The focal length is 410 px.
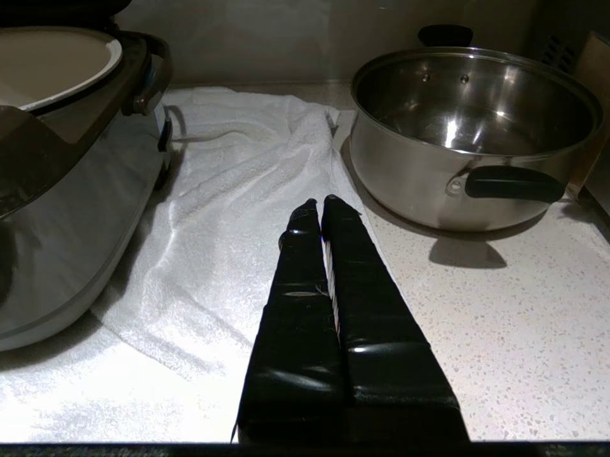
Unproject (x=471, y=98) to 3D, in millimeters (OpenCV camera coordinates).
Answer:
(214, -168, 532)

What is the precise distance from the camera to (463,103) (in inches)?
21.08

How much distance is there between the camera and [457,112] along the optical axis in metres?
0.536

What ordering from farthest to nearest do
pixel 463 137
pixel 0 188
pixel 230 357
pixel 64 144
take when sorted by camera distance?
1. pixel 463 137
2. pixel 230 357
3. pixel 64 144
4. pixel 0 188

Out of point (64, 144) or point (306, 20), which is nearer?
point (64, 144)

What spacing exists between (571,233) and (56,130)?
1.650ft

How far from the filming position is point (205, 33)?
1.947 feet

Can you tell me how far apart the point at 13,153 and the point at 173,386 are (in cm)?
19.8

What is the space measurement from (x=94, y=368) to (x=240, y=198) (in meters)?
0.231

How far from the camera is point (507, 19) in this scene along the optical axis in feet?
1.924

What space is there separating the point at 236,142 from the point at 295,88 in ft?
0.536

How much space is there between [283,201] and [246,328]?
0.563 ft

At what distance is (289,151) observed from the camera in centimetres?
52.9

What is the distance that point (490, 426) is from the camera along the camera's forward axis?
0.303 m

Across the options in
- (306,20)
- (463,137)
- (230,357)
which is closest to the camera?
(230,357)

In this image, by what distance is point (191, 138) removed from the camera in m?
0.549

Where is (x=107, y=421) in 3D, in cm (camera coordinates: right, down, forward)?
(-14.6, 14.2, 29.2)

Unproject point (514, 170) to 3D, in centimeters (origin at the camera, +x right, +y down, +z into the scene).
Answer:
(16.5, -4.6, 32.7)

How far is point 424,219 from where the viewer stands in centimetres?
43.2

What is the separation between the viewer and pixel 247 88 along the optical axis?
63.9 cm

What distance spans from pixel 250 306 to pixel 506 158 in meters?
0.258

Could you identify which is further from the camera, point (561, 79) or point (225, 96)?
point (225, 96)

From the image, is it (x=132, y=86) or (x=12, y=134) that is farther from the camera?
(x=132, y=86)
